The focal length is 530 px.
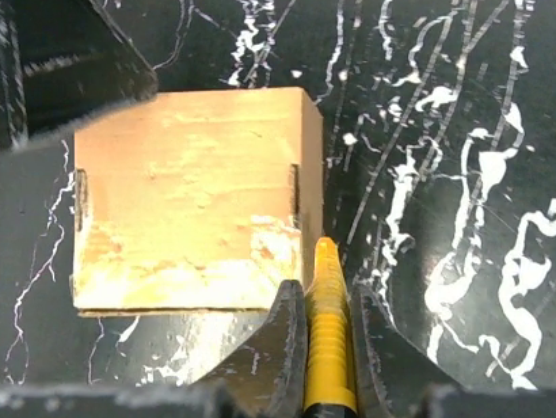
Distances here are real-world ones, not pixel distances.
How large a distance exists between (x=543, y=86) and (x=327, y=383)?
24.7 cm

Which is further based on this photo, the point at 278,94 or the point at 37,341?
the point at 37,341

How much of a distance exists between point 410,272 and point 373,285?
22 mm

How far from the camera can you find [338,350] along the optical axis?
10.8 cm

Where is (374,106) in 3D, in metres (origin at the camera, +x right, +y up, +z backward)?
(0.055, 0.057, -0.297)

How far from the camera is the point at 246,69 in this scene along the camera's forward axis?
315mm

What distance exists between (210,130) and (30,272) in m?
0.164

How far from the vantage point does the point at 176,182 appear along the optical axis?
0.257 meters

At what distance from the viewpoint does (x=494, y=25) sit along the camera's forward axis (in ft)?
0.935

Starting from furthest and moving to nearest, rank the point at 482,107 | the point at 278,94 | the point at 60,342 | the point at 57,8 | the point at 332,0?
the point at 60,342 > the point at 332,0 > the point at 482,107 > the point at 278,94 > the point at 57,8

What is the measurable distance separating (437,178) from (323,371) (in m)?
0.209

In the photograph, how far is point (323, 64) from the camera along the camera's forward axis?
1.002 feet

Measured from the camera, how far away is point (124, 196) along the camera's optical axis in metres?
0.262

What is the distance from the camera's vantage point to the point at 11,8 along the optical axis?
0.521 ft

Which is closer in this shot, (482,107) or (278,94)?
(278,94)

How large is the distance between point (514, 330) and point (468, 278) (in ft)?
0.123

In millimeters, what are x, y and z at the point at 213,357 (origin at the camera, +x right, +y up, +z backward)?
(-37, -86, -311)

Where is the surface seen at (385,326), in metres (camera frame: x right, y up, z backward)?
(0.022, -0.024, -0.108)

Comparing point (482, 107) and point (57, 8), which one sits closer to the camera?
point (57, 8)

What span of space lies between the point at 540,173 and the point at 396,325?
4.52 inches

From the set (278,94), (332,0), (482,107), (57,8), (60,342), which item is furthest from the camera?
(60,342)

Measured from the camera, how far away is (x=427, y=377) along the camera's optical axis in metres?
0.082

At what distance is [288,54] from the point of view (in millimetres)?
310
